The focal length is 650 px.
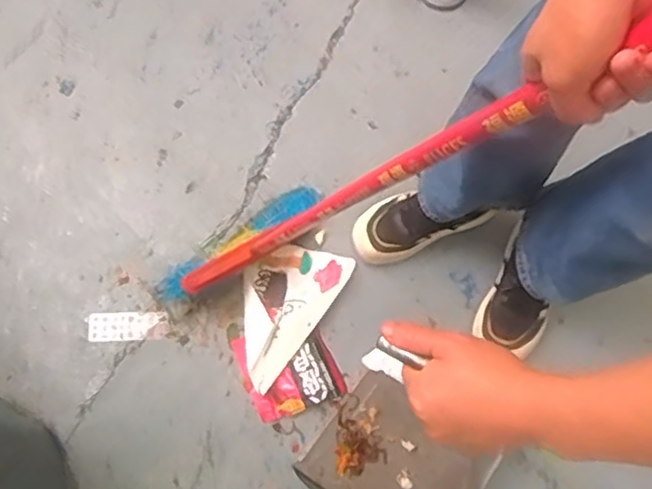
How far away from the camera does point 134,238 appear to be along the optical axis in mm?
1178

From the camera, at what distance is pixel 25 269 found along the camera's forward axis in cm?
115.7

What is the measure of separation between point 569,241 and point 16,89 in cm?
105.8

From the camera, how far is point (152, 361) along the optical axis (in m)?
1.12

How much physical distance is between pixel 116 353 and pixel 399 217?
54.7cm

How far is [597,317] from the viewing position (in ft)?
3.76

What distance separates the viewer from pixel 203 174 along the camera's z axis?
120.5cm

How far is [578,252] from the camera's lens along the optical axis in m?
0.89

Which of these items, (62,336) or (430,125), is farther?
(430,125)

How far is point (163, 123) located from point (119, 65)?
157mm

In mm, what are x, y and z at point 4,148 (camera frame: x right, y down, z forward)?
(-621, -186, 1229)

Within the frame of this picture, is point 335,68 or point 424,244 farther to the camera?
point 335,68

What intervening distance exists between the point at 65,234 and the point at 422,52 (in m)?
0.77

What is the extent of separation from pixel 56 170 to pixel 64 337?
328 mm

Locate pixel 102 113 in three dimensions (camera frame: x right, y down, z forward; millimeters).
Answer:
(-433, -254, 1246)

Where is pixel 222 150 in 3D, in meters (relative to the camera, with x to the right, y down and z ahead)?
(-0.195, -0.177, 1.221)

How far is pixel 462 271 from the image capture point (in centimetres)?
114.5

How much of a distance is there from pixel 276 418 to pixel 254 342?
131mm

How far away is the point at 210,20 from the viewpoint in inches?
52.12

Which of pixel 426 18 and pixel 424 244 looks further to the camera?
pixel 426 18

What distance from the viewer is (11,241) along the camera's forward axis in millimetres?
1174
